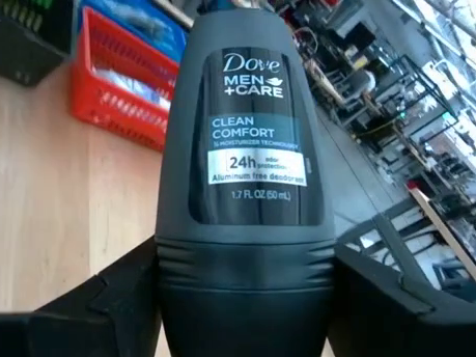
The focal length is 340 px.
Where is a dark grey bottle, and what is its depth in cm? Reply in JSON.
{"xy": [246, 229], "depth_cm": 7.8}
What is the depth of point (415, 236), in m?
2.299
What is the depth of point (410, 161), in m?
4.185
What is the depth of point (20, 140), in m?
0.254
